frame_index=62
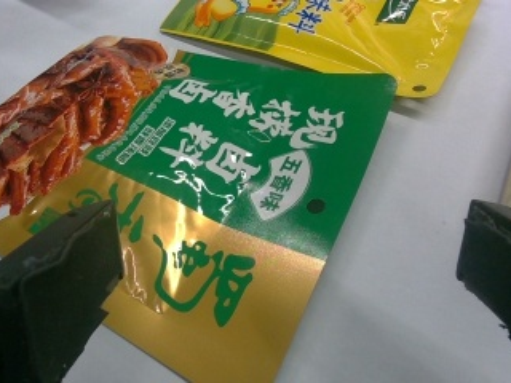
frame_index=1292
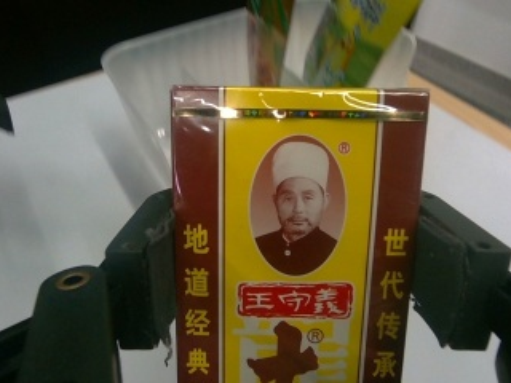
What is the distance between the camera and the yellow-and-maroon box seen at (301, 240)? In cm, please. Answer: 7.9 centimeters
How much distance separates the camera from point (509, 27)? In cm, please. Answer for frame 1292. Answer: 134.9 centimeters
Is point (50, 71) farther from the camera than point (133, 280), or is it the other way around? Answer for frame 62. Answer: point (50, 71)
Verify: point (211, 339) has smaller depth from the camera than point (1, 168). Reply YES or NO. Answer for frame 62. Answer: YES
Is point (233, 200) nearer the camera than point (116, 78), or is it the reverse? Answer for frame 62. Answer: point (233, 200)
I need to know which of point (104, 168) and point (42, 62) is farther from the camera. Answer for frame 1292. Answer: point (42, 62)
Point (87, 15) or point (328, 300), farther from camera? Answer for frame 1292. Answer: point (87, 15)
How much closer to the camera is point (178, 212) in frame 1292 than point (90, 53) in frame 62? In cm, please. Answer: 16.2 centimeters
